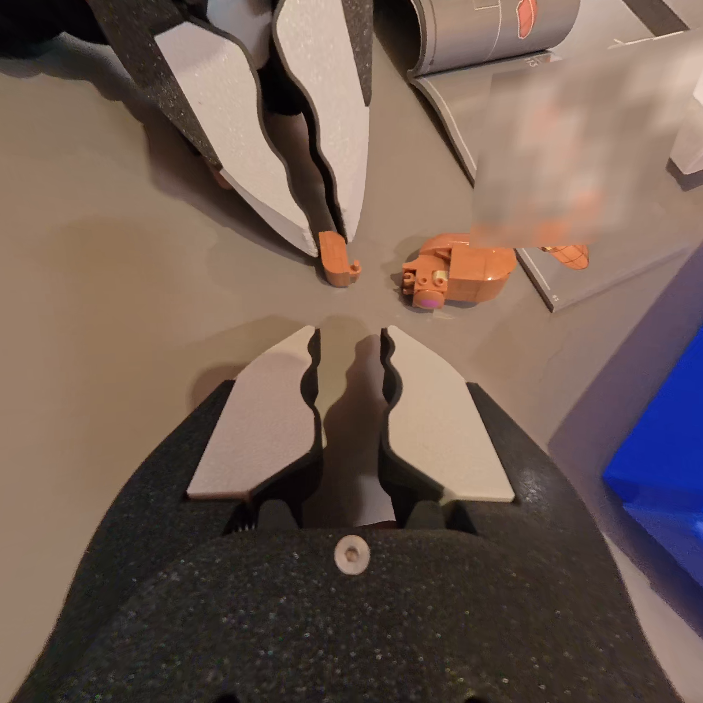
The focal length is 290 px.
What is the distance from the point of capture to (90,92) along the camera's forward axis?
178 mm

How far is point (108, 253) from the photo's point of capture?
6.07 inches

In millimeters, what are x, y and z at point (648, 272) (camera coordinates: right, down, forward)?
(197, -52, 196)

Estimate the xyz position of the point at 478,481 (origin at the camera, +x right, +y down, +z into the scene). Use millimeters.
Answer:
(28, 29, 66)

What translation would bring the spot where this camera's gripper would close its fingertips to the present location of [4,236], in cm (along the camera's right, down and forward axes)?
(-17.5, -4.9, 0.5)

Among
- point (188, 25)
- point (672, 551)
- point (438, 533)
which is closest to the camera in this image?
point (438, 533)

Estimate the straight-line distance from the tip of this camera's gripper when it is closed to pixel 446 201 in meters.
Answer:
0.117

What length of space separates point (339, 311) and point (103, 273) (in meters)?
0.122

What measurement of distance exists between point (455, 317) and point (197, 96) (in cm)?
15.2

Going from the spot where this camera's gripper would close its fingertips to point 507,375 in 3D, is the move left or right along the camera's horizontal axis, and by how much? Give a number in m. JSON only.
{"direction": "right", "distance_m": 0.088}

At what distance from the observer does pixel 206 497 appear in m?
0.062

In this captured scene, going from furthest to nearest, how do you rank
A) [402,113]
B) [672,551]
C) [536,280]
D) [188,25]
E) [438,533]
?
1. [402,113]
2. [536,280]
3. [672,551]
4. [188,25]
5. [438,533]

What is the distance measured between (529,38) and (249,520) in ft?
1.094

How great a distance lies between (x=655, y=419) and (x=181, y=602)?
217 millimetres

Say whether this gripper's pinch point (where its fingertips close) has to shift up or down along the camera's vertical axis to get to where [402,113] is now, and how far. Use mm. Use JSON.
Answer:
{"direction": "up", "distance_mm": 156}

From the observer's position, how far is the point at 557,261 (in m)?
0.187

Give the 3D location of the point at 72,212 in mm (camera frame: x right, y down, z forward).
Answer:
(-149, -74, 157)

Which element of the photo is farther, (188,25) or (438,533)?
(188,25)

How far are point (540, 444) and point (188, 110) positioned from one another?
0.719ft

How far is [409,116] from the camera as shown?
20.6 centimetres

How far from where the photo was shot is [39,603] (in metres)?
0.115

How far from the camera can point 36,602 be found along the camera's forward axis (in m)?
0.115

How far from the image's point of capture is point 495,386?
0.533ft

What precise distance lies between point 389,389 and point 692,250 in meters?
0.261

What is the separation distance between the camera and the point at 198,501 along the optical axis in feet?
0.200

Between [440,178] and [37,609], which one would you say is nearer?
[37,609]

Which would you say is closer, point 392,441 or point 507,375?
point 392,441
